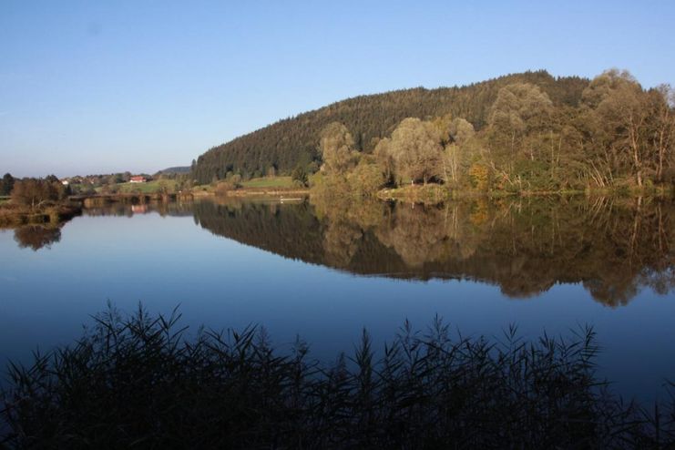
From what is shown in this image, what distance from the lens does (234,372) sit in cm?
602

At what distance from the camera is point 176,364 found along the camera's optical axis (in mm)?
5895

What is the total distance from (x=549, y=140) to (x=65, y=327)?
155ft

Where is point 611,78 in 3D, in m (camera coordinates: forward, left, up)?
(51.38, -26.92, 14.35)

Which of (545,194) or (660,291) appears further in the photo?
(545,194)

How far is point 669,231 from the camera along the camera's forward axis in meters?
22.1

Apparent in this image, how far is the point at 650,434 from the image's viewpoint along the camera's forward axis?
5203 mm

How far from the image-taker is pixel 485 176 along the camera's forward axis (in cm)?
5238

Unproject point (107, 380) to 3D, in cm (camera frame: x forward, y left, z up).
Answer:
(579, 254, -172)

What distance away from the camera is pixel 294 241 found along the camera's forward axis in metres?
25.8

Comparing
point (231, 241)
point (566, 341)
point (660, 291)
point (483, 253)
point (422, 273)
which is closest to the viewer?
point (566, 341)

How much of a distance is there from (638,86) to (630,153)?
8.75 meters

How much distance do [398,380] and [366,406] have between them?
23.0 inches

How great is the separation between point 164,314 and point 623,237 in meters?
18.4

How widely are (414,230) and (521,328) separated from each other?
17.4 m

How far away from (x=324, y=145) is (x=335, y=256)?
162ft

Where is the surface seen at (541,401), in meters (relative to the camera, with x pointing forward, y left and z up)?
(5.72, -2.23, -1.93)

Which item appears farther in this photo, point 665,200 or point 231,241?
point 665,200

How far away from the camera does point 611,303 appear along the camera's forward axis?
11703mm

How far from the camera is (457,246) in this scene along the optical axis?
2102 centimetres

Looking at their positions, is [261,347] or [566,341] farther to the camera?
[566,341]

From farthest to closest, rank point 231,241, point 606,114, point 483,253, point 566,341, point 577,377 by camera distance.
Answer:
point 606,114
point 231,241
point 483,253
point 566,341
point 577,377

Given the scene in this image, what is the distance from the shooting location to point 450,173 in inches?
2263
